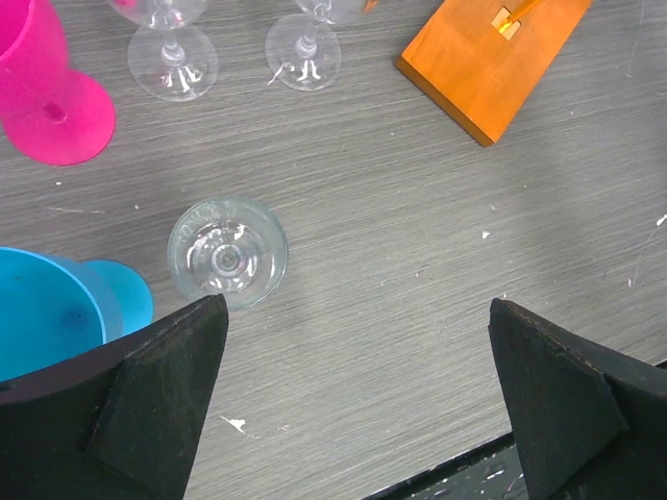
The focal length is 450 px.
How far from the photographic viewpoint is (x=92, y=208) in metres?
0.352

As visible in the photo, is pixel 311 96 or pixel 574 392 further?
pixel 311 96

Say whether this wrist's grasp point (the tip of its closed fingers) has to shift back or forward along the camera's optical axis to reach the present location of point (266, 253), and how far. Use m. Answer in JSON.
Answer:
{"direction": "forward", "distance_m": 0.120}

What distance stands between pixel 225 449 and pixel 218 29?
34.4 centimetres

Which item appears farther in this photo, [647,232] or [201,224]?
[647,232]

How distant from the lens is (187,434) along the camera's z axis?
119mm

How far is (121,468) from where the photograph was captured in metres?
0.088

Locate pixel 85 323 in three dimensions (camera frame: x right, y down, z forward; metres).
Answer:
(-0.159, 0.047, 0.300)

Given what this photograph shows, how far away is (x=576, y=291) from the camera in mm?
448

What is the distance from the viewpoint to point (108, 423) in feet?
0.276

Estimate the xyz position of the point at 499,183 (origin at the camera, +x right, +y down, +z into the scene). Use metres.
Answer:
(0.165, -0.065, 0.434)

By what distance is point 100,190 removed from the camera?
1.162ft

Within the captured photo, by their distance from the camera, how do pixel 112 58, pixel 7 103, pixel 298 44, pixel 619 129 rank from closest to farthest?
pixel 7 103, pixel 112 58, pixel 298 44, pixel 619 129

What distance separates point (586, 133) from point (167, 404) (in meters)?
0.499

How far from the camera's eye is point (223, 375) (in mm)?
366

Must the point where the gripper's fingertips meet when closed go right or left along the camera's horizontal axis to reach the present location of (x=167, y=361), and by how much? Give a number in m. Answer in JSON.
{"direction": "left", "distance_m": 0.046}

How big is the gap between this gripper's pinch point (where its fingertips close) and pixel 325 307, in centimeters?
24.1

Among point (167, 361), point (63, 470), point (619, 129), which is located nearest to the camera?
point (63, 470)

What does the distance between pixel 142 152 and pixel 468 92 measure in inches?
11.31

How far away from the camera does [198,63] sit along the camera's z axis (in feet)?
1.231

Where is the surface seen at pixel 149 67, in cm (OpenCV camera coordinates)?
(-14.5, -14.5, 36.6)

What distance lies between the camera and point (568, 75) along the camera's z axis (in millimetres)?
462

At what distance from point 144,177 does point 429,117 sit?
0.256 metres

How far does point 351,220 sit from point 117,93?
0.693ft

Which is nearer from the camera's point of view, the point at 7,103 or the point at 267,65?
the point at 7,103

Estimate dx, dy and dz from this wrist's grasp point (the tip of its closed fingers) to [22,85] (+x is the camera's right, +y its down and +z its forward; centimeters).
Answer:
(-15.4, -9.6, 7.2)

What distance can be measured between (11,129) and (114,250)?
111 millimetres
